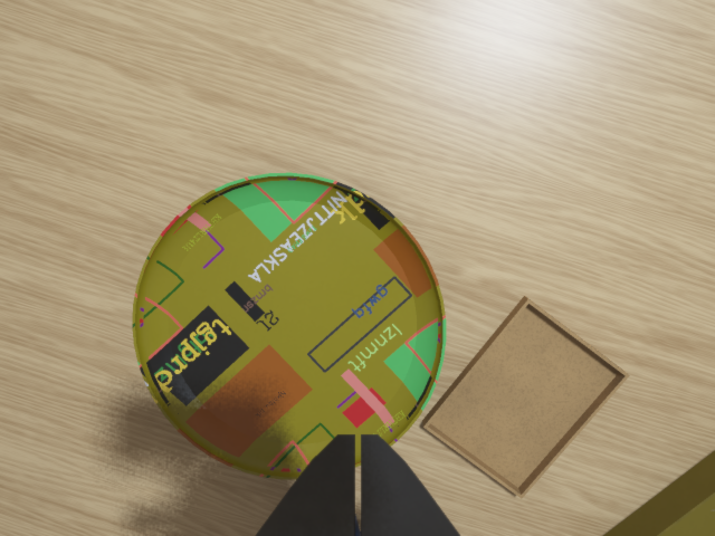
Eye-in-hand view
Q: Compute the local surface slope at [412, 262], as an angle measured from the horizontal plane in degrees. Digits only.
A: 36
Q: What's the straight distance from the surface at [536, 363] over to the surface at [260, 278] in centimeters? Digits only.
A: 17.0
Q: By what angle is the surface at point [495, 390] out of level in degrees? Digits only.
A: 0
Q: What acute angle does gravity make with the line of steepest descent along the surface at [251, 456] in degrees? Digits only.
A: 50
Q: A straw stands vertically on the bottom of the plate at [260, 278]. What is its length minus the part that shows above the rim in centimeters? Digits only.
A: 1.4
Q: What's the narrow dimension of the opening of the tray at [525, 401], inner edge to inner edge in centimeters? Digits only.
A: 7.1
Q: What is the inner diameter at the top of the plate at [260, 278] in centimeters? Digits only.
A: 17.7
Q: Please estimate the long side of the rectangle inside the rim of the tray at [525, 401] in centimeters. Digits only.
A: 9.4
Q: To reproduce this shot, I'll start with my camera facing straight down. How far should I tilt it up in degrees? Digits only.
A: 9
